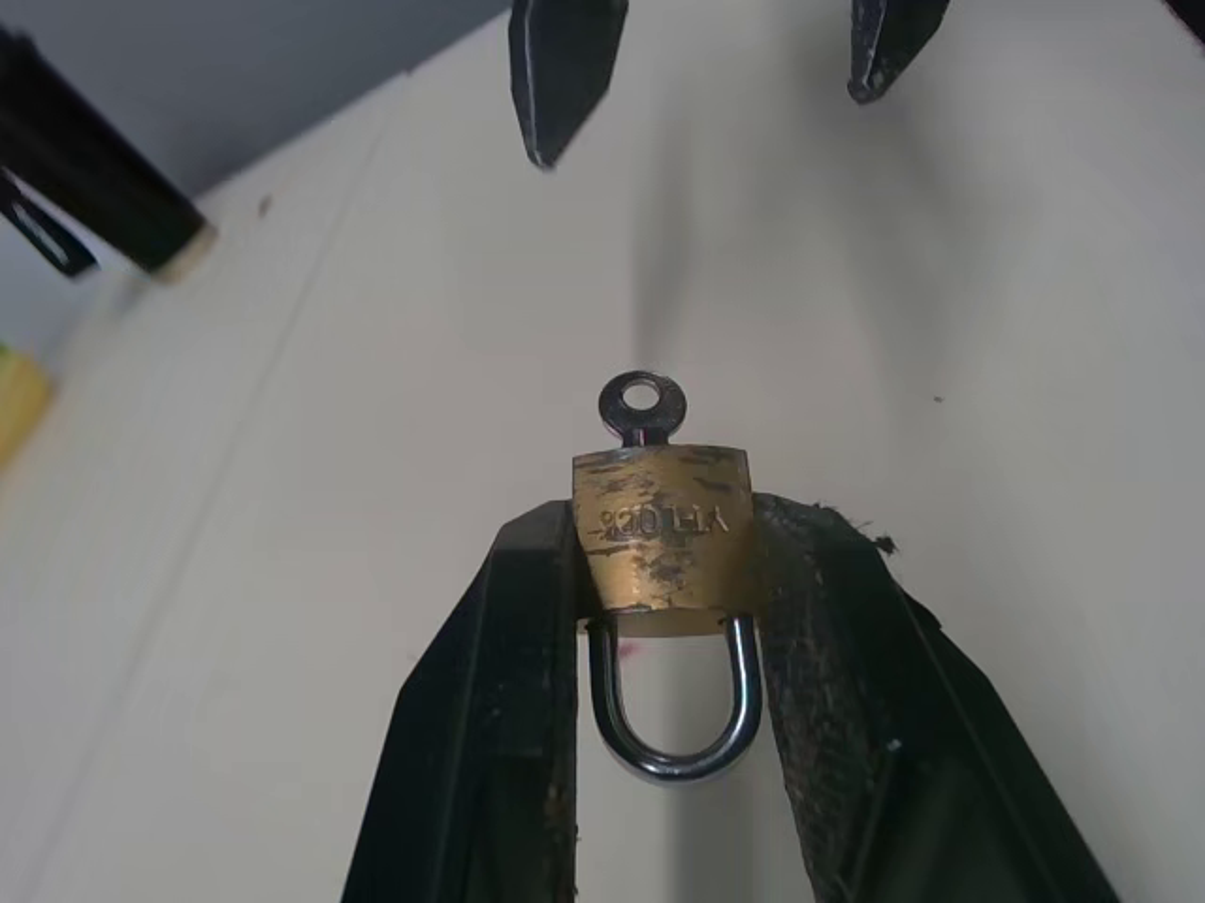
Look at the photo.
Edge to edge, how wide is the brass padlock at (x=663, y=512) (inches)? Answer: ~0.8 in.
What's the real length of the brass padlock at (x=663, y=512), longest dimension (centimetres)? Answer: ~5.3 cm.
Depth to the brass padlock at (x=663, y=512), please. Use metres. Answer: ~0.087 m.
